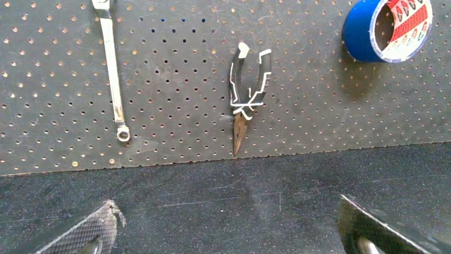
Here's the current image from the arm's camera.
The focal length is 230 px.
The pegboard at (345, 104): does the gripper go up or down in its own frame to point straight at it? down
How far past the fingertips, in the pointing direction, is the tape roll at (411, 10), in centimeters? ~28.0cm
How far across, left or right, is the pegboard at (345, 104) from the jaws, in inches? right 7.4in
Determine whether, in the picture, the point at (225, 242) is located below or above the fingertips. below
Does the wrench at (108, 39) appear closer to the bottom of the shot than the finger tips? no
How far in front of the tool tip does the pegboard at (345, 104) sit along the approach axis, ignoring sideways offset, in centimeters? ~29.4cm
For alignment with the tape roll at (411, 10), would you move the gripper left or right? right
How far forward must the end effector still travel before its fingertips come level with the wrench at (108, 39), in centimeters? ~21.7cm
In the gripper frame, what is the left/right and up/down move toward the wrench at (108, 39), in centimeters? left 15.2cm / up 4.6cm
